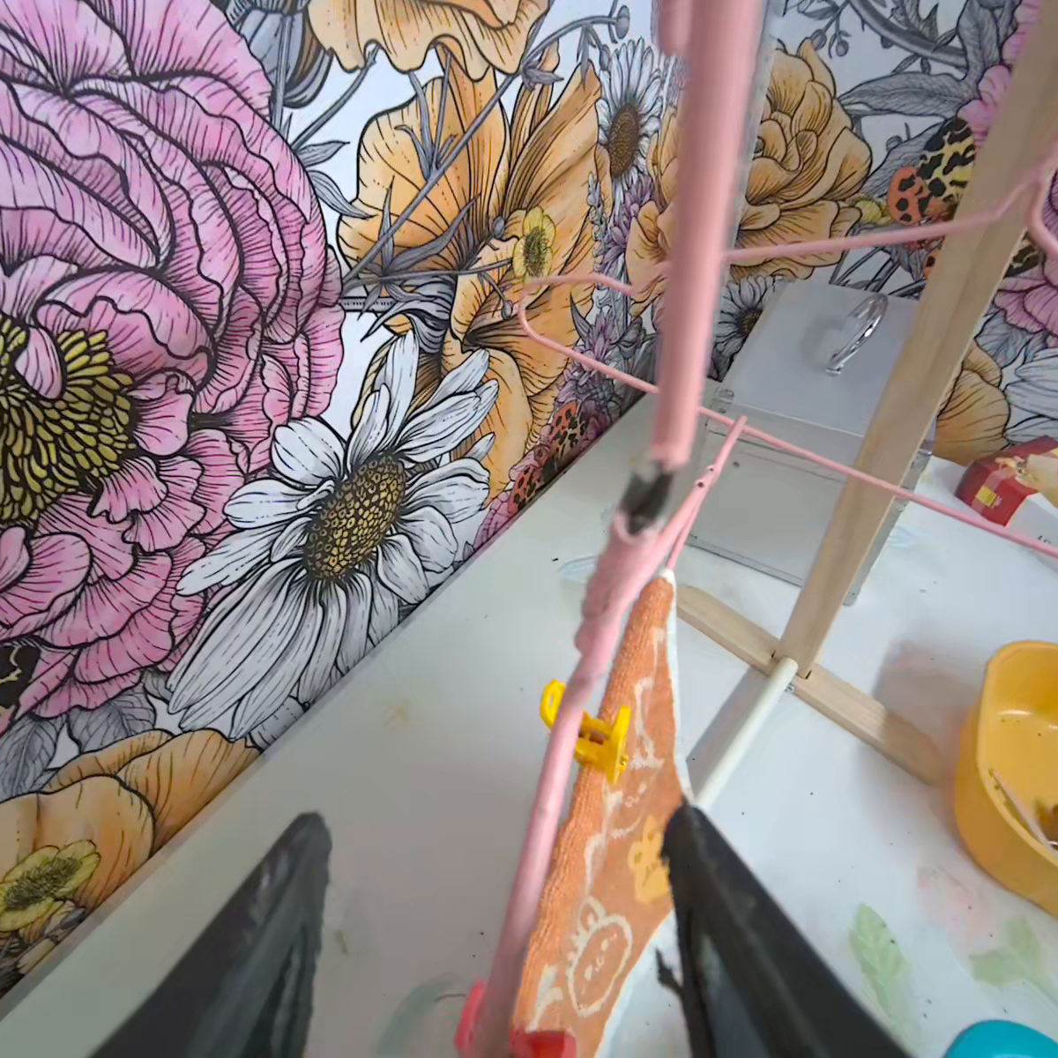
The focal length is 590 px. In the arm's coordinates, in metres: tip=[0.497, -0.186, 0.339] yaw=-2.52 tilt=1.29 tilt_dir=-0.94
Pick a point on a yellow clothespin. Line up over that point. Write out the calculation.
Yellow clothespin: pixel (602, 740)
Where the gripper would land: (518, 992)
Error right in the image ≈ 0.030 m
Error up in the image ≈ 0.059 m
Image right, in the arm's axes = (cos(yaw), sin(yaw)) = (cos(-2.52), sin(-2.52)) = (-0.813, -0.582)
Image up, in the arm's axes = (-sin(yaw), cos(yaw)) = (0.582, -0.813)
Move = error right × image right + error up × image up = 0.030 × (-0.813, -0.582) + 0.059 × (0.582, -0.813) = (0.010, -0.065) m
New position = tip + move = (0.497, -0.186) + (0.010, -0.065) = (0.507, -0.251) m
Distance to move = √(0.010² + (-0.065)²) = 0.066 m
Lined up to begin with (within 0.02 m)? 0.066 ≥ 0.02, so no
